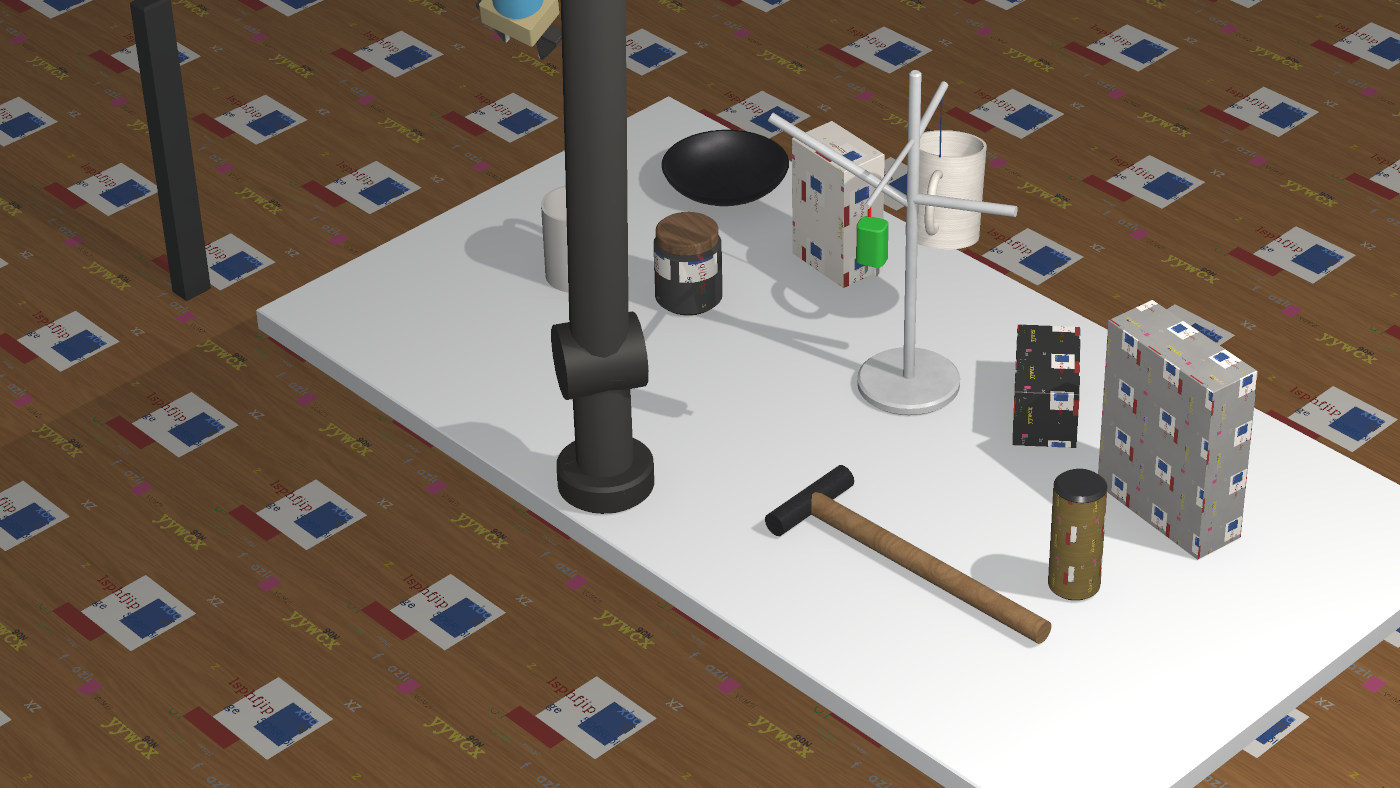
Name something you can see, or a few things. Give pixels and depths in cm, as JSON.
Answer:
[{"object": "box", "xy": [1046, 386], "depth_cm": 337.0}, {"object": "jar", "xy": [688, 263], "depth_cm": 356.3}]

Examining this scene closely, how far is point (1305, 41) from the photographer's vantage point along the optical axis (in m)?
5.304

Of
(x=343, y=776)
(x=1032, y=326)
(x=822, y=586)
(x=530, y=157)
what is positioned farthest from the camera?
(x=530, y=157)

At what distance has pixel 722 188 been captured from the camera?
3.816 meters

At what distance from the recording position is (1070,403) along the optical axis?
3365 millimetres

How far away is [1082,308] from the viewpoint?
15.426ft

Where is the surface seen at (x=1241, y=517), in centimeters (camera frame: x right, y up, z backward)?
(55.5, -12.7, -325.6)

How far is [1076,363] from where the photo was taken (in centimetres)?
340.2

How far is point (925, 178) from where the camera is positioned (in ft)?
11.260

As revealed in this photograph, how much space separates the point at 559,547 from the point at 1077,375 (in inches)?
43.31

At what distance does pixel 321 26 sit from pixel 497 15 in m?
2.150

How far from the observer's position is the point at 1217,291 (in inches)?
186.19

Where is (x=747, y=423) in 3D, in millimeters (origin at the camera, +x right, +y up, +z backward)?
(52, -32, -3449)

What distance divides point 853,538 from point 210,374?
160.8 cm

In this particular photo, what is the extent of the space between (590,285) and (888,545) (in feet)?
1.340

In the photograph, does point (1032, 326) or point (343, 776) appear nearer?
point (1032, 326)

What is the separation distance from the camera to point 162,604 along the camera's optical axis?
420.7 centimetres

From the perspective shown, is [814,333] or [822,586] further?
[814,333]
